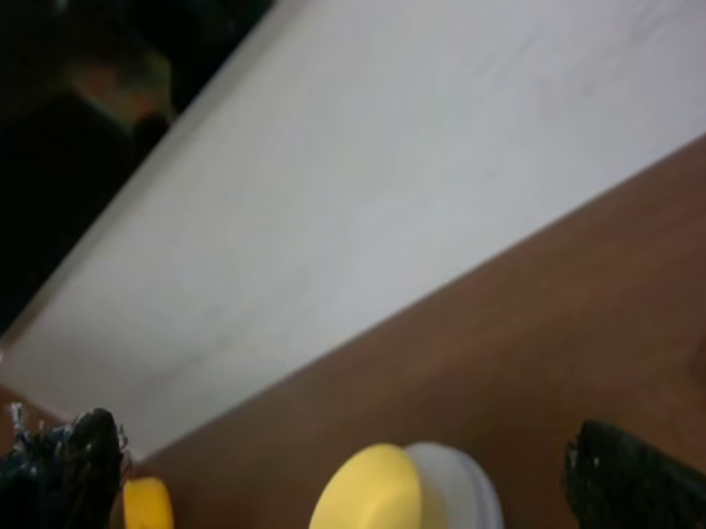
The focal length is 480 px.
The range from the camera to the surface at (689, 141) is 0.501m.
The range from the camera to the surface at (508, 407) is 0.441m.
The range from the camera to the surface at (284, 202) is 0.615m.
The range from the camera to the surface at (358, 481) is 0.412m.
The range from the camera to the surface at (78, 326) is 0.821m.
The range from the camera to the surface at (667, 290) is 0.404m.
